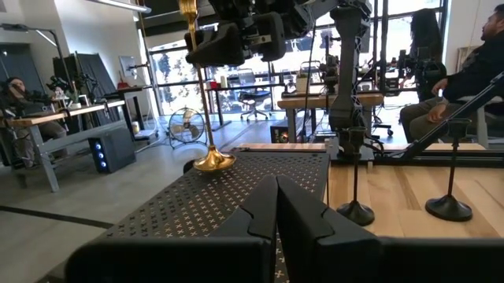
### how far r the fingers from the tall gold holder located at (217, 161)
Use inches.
Approximately 12.2 in

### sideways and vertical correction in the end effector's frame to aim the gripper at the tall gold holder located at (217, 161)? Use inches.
2.7 in left, 4.4 in down

